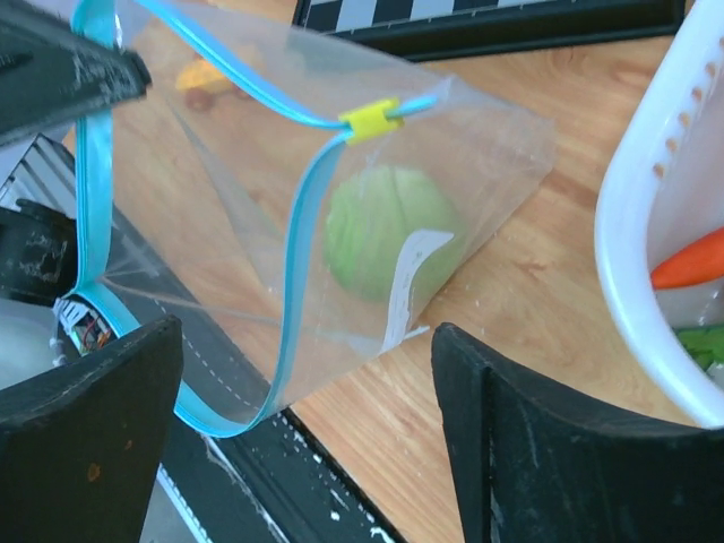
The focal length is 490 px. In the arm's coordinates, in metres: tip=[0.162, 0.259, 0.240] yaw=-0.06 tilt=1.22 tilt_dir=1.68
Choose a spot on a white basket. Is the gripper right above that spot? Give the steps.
White basket: pixel (712, 157)
Going straight down, the gripper lands at: (459, 381)
Offset right in the picture ≈ 0.161 m
Offset up in the picture ≈ 0.116 m
Picture right, in the arm's axes = (cos(yaw), sin(yaw)) = (cos(-0.06), sin(-0.06)) = (0.998, -0.060)
Picture up, in the arm's axes = (-sin(yaw), cos(yaw)) = (0.060, 0.998)
Move = offset right × picture right + offset up × picture up = 0.161 × (0.998, -0.060) + 0.116 × (0.060, 0.998) = (0.168, 0.106) m
Goal = tip + move = (0.162, 0.259) + (0.168, 0.106) = (0.330, 0.365) m
Distance to move = √(0.168² + 0.106²) = 0.199 m
Lined up (within 0.02 m)? 0.199 ≥ 0.02, so no
